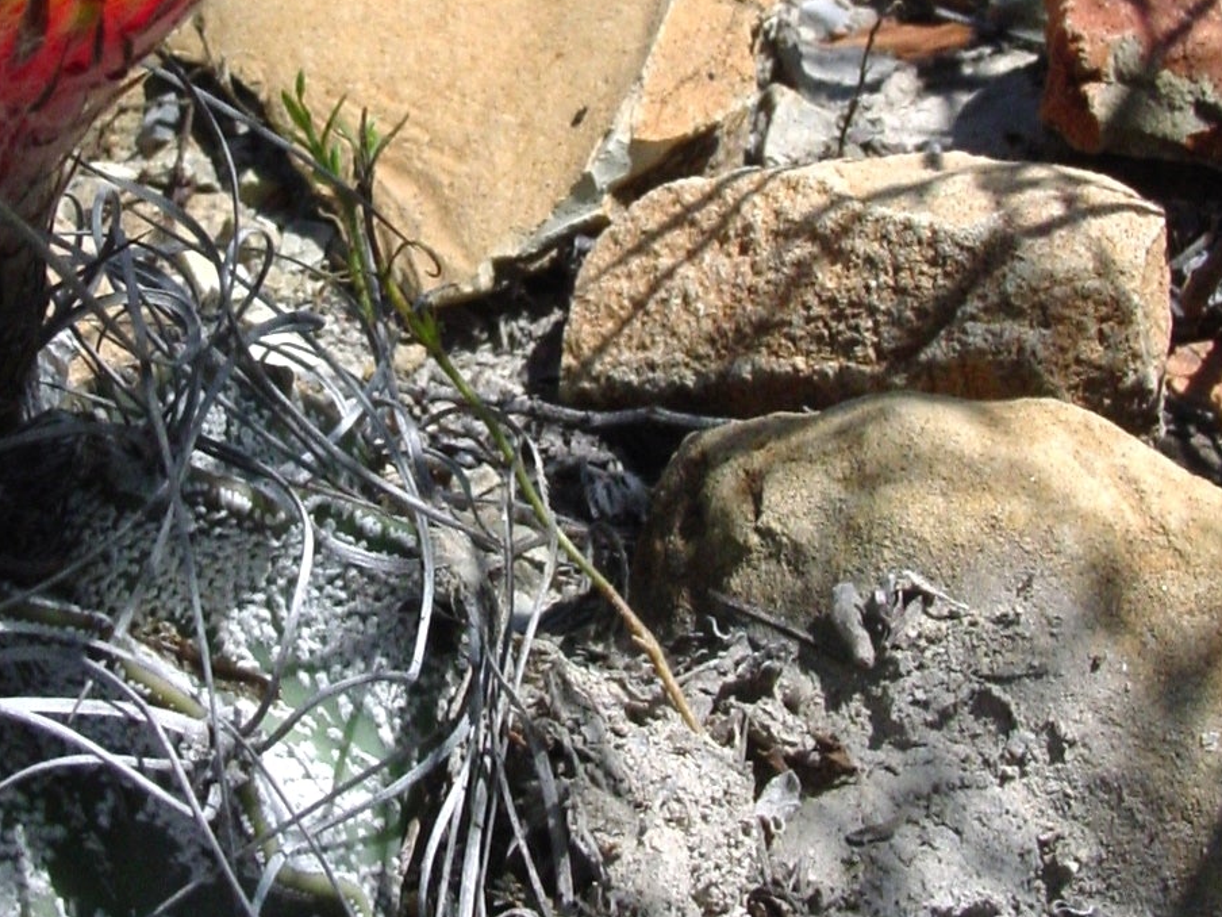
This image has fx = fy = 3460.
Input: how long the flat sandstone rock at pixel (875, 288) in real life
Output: 5.8 cm
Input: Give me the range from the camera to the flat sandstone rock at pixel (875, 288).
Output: 33.7 cm
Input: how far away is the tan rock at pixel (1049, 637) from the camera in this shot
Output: 29.4 cm
